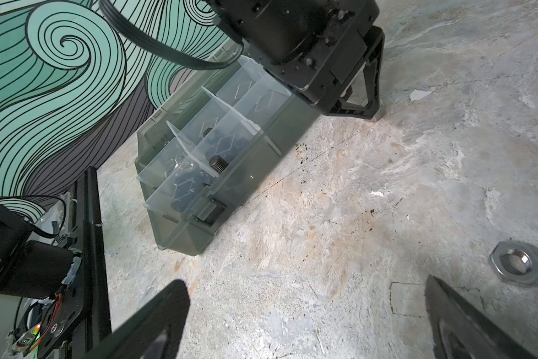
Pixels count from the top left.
Prompt: How far should the end effector advance along its axis to be level with the grey-green organizer box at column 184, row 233? I need it in mm. No need to be exact.
Response: 122

Prompt: How far does the hand have to reach forward to get level with the outer nut at column 513, row 260? I need it in mm. No need to be exact.
Response: 40

Prompt: By how much, and which way, is the outer nut at column 513, row 260 off to the side of the gripper? I need it in mm. No need to be exact.
Response: right by 128

Prompt: Please report the left/right offset of the grey-green organizer box from the gripper. I need it in mm. No need to be exact.
Response: left by 119

